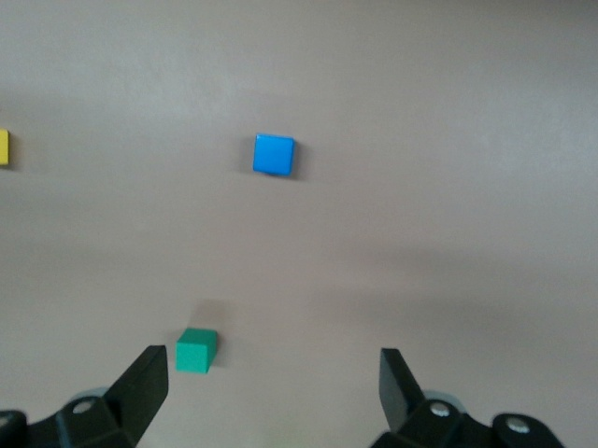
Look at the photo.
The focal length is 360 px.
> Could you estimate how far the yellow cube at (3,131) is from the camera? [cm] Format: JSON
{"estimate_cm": 52.4}
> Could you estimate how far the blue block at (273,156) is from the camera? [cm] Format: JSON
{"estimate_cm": 48.2}
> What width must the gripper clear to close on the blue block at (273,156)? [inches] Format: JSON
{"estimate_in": 2.1}
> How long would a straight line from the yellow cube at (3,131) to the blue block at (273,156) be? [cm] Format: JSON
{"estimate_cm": 40.4}
